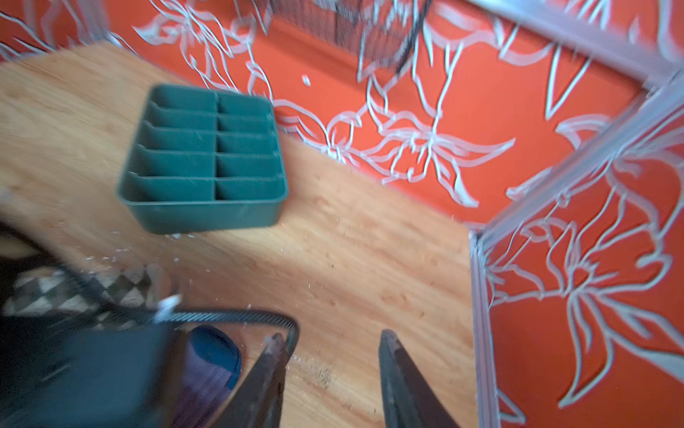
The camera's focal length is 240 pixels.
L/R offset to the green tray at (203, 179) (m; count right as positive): -0.21
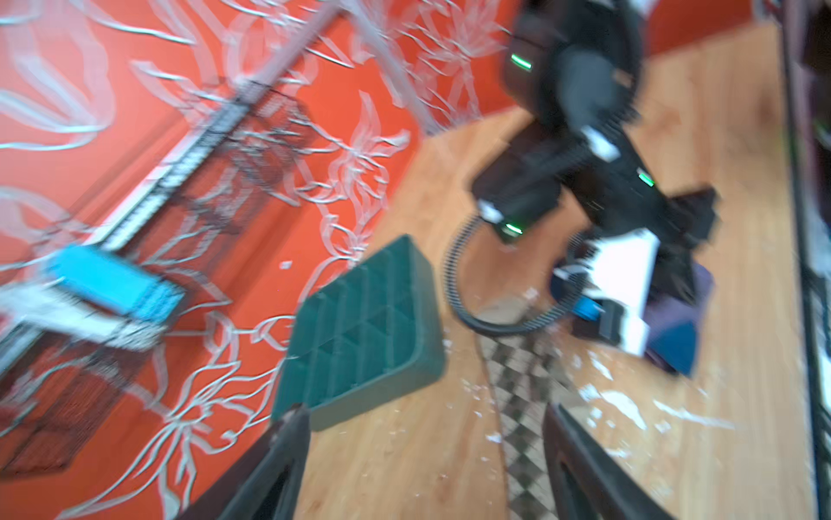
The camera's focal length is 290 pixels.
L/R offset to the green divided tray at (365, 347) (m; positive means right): -0.08
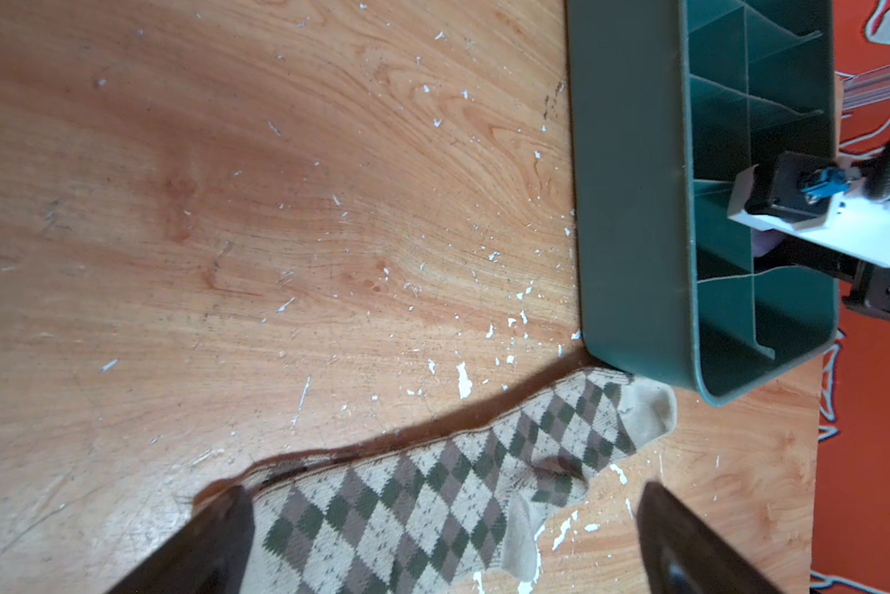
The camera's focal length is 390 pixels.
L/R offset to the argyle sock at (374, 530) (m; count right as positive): -0.03
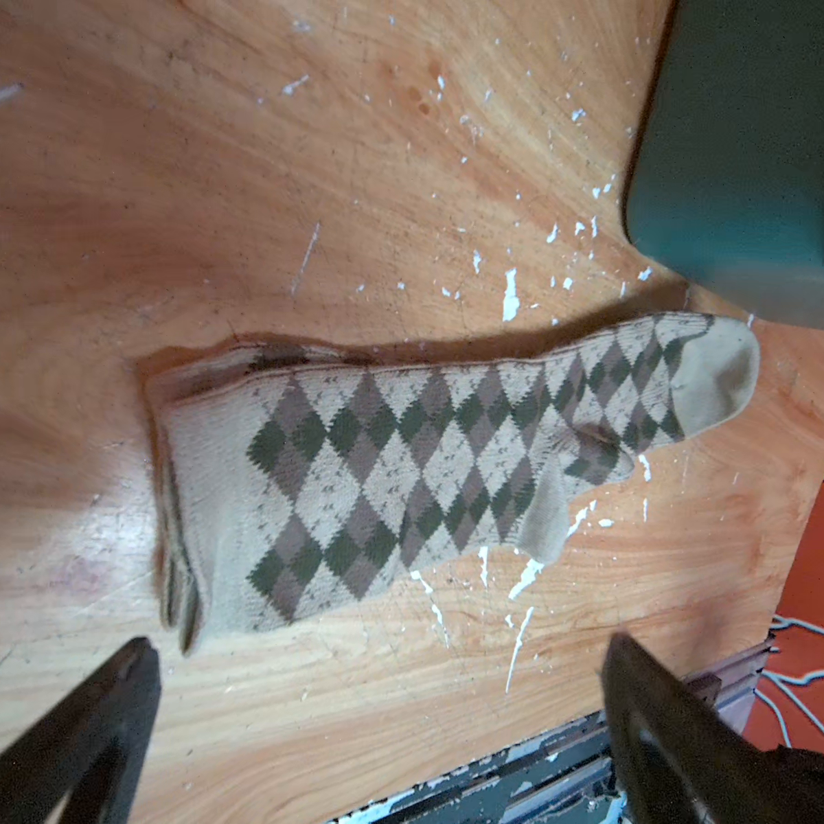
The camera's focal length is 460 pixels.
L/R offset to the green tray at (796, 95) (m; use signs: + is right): 0.15
